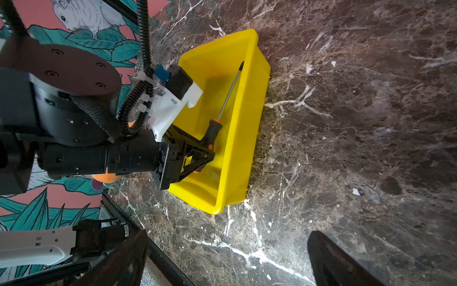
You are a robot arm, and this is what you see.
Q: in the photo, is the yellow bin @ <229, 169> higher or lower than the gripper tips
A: In the photo, the yellow bin @ <229, 169> appears higher than the gripper tips.
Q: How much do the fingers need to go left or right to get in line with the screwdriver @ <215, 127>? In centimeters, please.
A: It's 1.6 centimeters to the left.
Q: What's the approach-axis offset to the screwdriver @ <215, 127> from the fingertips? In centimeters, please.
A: Around 19.5 centimeters to go.
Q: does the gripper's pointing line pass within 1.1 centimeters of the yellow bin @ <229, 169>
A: No.
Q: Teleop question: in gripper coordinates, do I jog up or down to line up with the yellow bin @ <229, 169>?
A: The gripper should go down.
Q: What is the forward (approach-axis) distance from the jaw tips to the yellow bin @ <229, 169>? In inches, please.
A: 4.2 inches more.
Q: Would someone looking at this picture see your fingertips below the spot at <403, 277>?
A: No.
